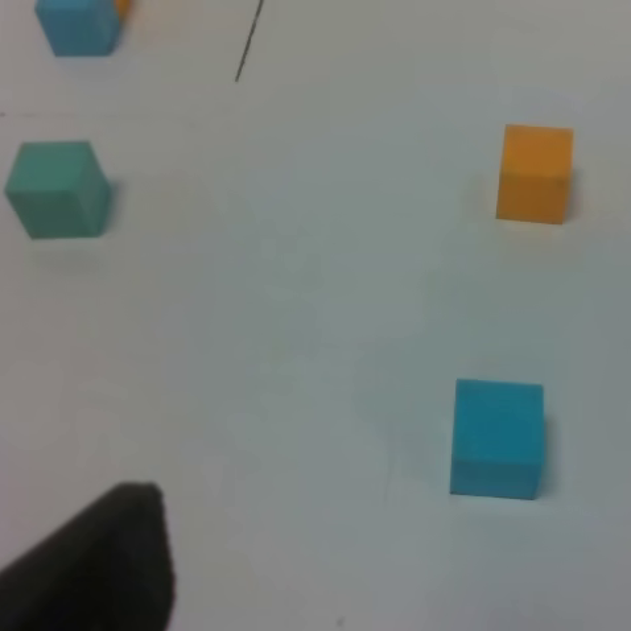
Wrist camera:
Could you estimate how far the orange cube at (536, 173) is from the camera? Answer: 18.2 in.
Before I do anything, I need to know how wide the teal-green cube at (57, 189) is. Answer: 2.5 in.
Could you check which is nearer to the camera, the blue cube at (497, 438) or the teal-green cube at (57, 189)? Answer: The blue cube.
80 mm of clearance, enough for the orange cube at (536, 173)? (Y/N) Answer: Y.
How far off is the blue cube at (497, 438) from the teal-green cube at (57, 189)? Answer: 11.3 in.
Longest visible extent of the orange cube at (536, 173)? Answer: 2.2 in.
